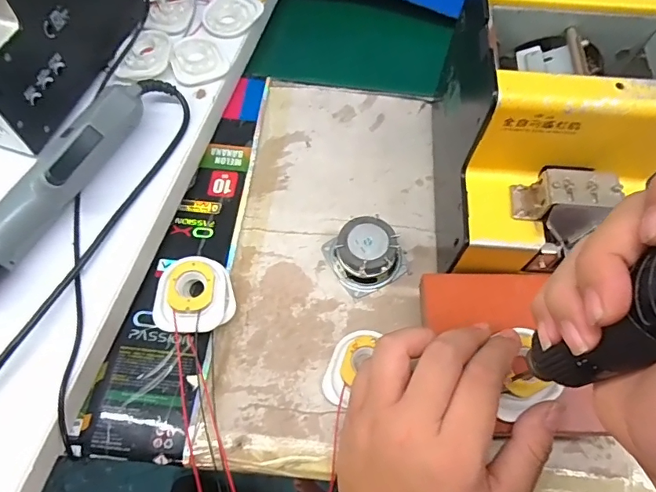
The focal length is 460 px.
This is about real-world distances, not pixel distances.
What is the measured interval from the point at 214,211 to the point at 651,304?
1.035 ft

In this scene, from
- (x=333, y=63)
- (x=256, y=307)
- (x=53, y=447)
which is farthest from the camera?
(x=333, y=63)

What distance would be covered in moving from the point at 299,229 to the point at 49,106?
21.5 cm

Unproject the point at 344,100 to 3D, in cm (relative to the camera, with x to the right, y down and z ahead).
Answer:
(1.6, -13.7, 43.9)

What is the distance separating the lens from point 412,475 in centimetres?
23.5

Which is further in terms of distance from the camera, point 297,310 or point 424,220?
point 424,220

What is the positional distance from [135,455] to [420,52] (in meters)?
0.473

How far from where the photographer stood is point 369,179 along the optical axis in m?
0.407

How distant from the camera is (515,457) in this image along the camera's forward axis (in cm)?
24.9

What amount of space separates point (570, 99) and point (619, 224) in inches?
4.61

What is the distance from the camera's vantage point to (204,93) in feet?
1.345

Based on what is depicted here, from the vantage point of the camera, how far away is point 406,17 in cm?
51.1

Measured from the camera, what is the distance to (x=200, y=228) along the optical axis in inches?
14.97

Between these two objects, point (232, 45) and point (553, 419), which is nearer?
point (553, 419)

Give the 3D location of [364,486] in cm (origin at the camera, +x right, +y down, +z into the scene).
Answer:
(2.1, 13.7, 25.6)

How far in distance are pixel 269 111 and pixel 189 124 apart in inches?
3.07

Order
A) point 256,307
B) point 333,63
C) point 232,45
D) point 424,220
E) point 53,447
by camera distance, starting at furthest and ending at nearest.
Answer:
point 333,63
point 232,45
point 424,220
point 256,307
point 53,447

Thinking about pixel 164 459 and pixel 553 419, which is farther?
pixel 164 459

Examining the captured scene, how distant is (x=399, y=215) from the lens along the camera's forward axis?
1.280ft

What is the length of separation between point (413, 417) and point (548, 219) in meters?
0.148

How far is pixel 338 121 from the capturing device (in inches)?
17.05

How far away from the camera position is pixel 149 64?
0.411 meters

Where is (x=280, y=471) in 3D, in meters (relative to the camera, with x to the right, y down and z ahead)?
(-0.031, 0.147, 0.294)
